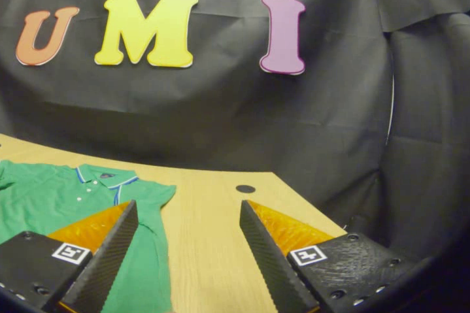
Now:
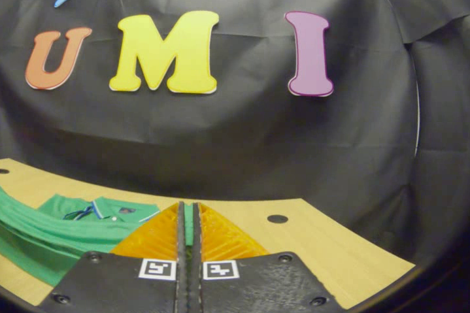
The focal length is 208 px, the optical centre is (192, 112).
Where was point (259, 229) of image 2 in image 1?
[226, 197]
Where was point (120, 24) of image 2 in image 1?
[106, 4]
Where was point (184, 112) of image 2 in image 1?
[161, 84]
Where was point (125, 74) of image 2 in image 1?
[109, 49]
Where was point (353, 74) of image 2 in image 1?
[328, 57]
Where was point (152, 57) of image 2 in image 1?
[134, 34]
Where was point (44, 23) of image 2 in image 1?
[34, 4]
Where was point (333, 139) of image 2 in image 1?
[303, 116]
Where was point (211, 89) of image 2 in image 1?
[187, 64]
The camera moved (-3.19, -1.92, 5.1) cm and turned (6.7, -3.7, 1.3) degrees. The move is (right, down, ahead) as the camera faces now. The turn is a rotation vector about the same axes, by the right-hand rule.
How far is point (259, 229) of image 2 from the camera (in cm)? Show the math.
Same point in image 1: (226, 197)
Lens distortion: too large to triangulate
Estimated depth ≈ 38.9 cm
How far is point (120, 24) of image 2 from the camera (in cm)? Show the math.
Same point in image 1: (106, 4)
Lens distortion: too large to triangulate
Estimated depth ≈ 66.2 cm
